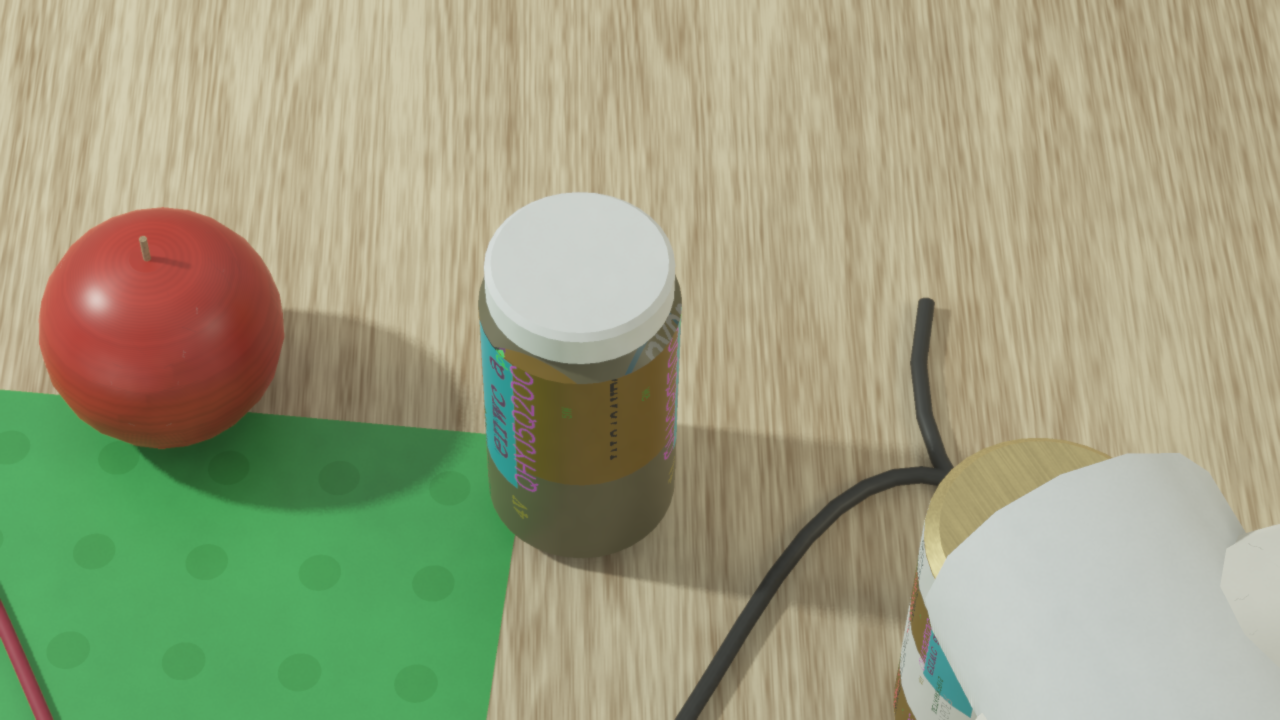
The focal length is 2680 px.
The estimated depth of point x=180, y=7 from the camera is 106 centimeters.
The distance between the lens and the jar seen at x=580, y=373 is 82 centimeters.
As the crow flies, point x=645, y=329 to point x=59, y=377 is 21 centimeters.
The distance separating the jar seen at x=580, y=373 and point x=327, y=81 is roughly 26 centimeters.
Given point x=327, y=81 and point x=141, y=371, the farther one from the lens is point x=327, y=81.
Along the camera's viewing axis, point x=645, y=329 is 81 centimeters out.
